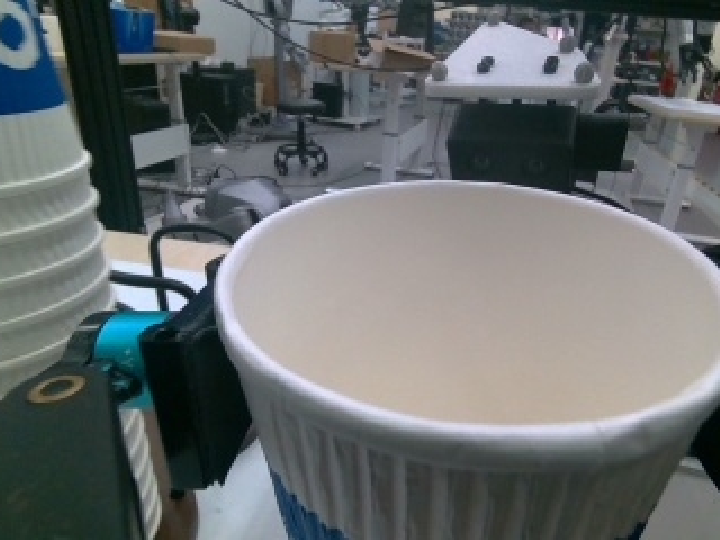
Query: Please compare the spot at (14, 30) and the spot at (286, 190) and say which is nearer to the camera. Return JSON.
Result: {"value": "spot at (14, 30)"}
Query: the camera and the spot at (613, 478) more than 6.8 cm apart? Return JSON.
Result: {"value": false}
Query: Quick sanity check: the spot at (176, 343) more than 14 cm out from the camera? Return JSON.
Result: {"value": false}
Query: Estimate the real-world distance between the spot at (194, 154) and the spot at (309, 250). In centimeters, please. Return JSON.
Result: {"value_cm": 362.1}
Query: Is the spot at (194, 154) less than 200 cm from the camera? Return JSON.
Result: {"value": false}
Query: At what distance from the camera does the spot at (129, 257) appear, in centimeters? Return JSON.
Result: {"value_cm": 60.2}
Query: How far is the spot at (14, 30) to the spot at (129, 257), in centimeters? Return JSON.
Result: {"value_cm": 47.8}
